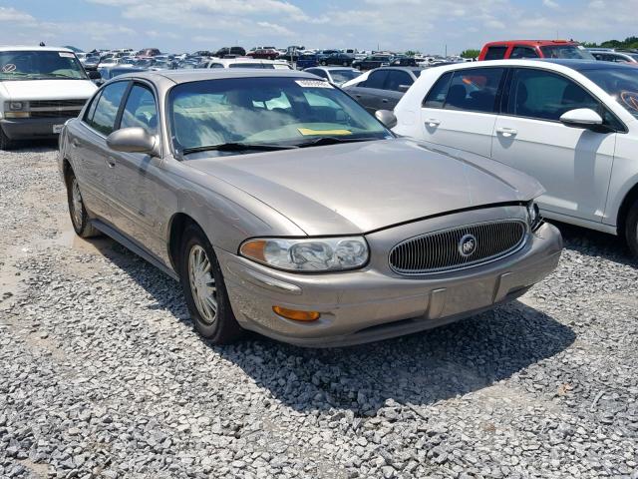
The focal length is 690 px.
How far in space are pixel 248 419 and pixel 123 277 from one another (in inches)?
98.7

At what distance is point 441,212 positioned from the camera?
3457 mm

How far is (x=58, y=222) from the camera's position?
7.26 metres

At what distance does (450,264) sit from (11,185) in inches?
296

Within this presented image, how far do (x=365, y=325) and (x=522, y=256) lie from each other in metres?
1.02

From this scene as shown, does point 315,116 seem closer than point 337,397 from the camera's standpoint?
No

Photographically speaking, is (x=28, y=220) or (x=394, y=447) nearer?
(x=394, y=447)

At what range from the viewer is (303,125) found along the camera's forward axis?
4645 millimetres

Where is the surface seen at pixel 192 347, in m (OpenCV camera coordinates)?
(-0.74, 0.64, 4.09)

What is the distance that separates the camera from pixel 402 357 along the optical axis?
388cm

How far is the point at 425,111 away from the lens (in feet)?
24.0

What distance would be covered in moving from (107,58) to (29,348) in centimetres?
4750

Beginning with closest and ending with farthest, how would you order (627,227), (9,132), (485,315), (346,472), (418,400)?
(346,472), (418,400), (485,315), (627,227), (9,132)

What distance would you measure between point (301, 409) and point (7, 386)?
1587 millimetres

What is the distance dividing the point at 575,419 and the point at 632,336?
1.16m

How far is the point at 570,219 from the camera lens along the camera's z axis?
586 cm

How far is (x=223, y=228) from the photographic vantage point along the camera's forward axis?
11.8 feet

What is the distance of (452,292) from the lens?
342 cm

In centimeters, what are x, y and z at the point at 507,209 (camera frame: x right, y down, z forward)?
(102, -16, 373)

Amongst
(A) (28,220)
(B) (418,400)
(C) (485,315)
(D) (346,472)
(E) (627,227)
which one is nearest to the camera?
(D) (346,472)

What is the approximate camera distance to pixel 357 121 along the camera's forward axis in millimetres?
4961

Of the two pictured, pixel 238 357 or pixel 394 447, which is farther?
pixel 238 357

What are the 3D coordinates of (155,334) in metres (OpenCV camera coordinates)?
(-1.02, 0.59, 4.30)
